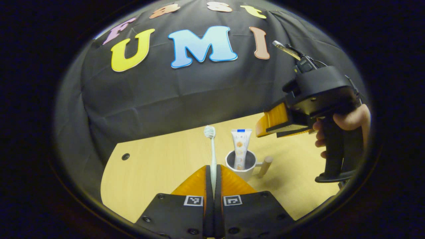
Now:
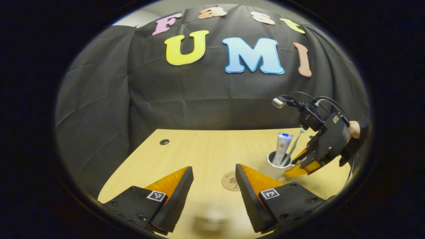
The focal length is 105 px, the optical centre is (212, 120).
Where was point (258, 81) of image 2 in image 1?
[209, 72]
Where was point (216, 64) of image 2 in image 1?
[162, 62]
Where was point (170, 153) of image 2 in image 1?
[133, 168]
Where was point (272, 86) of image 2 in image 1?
[225, 74]
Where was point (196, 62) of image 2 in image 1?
[140, 64]
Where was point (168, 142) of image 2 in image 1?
[129, 156]
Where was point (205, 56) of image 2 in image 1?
[149, 55]
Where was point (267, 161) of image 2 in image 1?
[227, 165]
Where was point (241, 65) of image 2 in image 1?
[188, 58]
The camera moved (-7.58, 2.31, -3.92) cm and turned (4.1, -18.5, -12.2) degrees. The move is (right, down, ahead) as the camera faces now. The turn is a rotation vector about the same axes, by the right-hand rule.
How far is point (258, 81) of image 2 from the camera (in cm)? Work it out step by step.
Match in image 1: (209, 72)
Lens distortion: too large to triangulate
Depth ≈ 58.4 cm
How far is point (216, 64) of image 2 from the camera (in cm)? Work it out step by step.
Match in image 1: (162, 62)
Lens distortion: too large to triangulate
Depth ≈ 58.8 cm
